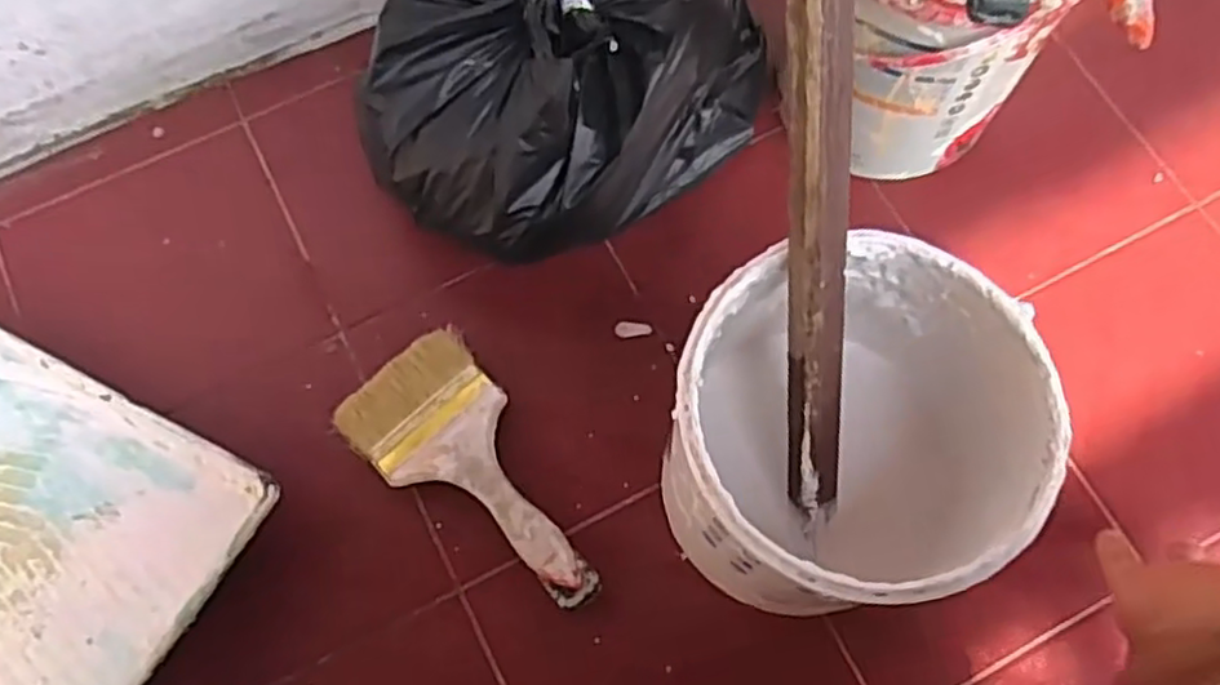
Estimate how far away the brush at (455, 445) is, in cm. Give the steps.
Edges: (387, 362), (580, 605)
True size across the view ≈ 20.5 cm
Size in the image = √((580 − 387)² + (605 − 362)²) = 310 px
Focal length ≈ 860 px
Depth = focal length × true size / size in the image = 860 × 20.5 / 310 = 56.9 cm
